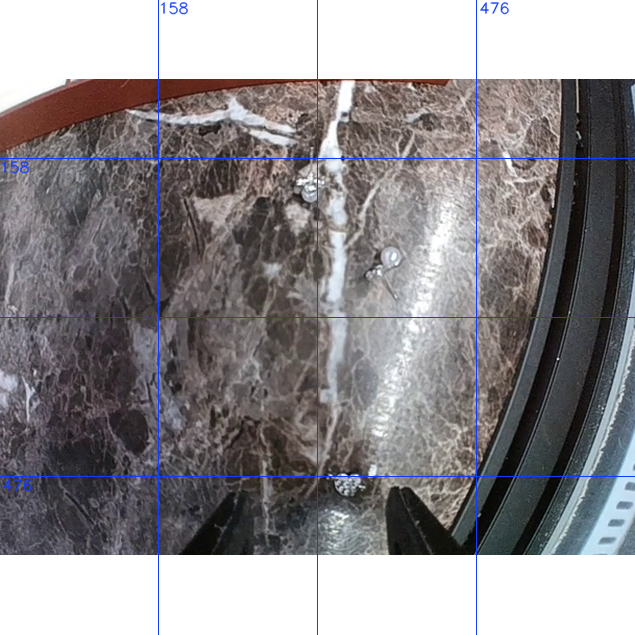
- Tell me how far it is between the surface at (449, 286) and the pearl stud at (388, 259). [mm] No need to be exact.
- About 25 millimetres.
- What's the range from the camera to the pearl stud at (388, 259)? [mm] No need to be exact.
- I'd estimate 115 millimetres.
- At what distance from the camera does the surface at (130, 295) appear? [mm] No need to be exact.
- Roughly 114 millimetres from the viewpoint.
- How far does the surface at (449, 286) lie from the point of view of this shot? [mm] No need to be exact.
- Roughly 121 millimetres from the viewpoint.
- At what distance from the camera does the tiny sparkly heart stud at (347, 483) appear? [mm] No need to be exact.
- It's roughly 117 millimetres from the lens.
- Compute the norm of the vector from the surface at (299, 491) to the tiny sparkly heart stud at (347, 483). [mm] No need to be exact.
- Somewhere around 17 millimetres.
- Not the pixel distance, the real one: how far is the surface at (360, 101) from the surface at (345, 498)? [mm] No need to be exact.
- Around 148 millimetres, point to point.
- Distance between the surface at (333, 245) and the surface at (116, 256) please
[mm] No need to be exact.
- I'd say 78 millimetres.
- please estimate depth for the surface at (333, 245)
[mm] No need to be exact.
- I'd say 119 millimetres.
